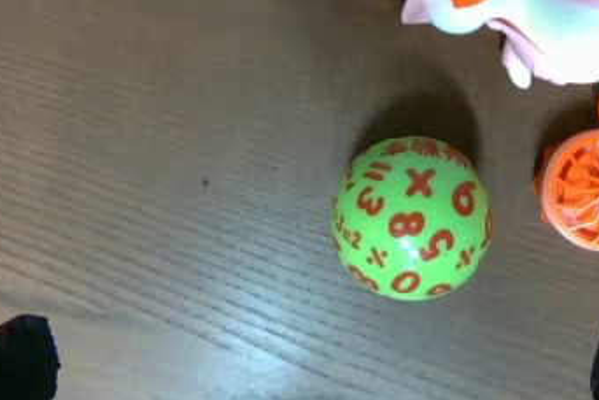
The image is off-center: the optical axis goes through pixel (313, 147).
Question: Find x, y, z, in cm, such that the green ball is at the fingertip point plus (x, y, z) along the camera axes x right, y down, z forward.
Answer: [3.6, -1.0, 11.0]

